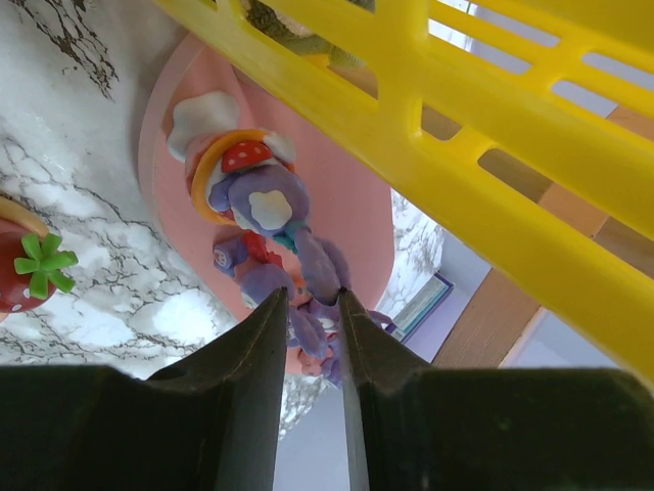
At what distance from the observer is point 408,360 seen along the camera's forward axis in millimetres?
84

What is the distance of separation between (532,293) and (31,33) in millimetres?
195

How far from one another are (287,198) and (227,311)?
0.210m

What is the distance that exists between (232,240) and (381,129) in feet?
0.622

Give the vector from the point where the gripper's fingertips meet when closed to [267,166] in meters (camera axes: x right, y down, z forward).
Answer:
(-0.018, -0.052, 0.010)

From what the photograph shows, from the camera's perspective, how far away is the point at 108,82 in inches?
7.13

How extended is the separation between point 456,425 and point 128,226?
0.768 feet

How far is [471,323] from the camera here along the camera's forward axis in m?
0.107

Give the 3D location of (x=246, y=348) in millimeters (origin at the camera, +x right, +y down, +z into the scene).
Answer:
(-19, 22, 92)

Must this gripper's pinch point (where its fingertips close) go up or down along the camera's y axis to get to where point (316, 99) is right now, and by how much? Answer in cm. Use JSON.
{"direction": "up", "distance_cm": 4.9}

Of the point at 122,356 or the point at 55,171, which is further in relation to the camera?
the point at 122,356

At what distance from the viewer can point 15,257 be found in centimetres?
14.7

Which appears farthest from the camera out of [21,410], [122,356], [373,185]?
[373,185]

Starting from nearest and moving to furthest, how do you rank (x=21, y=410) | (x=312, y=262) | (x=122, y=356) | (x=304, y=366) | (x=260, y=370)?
(x=21, y=410)
(x=260, y=370)
(x=312, y=262)
(x=122, y=356)
(x=304, y=366)

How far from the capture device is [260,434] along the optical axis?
0.099 metres

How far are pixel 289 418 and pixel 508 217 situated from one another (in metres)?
0.588

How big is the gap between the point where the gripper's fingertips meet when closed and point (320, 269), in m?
0.013

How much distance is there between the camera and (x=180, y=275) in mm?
277

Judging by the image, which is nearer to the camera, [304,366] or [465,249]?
[304,366]

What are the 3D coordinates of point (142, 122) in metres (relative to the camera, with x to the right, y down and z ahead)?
(-0.095, -0.065, 0.202)

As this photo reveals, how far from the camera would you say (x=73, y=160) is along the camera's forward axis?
18.8 cm

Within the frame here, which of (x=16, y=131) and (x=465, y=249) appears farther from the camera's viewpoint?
(x=465, y=249)

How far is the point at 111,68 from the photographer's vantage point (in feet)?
0.588

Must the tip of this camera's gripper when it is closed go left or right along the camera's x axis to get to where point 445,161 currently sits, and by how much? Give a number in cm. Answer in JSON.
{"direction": "right", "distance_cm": 2.5}

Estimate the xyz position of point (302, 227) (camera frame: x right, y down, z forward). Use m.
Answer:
(-0.010, -0.009, 0.155)

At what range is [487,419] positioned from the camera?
31 millimetres

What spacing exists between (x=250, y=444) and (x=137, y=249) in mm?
186
